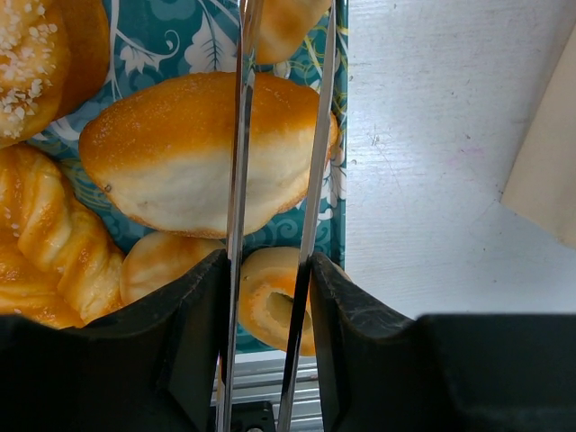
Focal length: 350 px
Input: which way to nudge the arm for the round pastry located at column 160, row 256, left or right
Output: left
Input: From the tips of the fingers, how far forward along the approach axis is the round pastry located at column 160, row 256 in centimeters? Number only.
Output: 3.8
